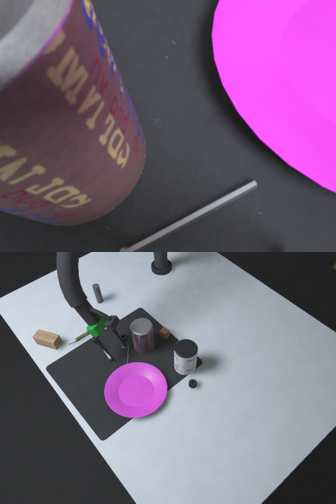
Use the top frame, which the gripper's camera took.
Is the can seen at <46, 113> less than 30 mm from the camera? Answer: no
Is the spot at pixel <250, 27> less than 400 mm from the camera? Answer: yes
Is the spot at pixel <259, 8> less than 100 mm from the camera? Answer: no
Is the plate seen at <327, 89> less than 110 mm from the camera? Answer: no
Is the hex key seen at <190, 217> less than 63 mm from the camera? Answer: no
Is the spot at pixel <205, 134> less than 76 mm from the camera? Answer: no
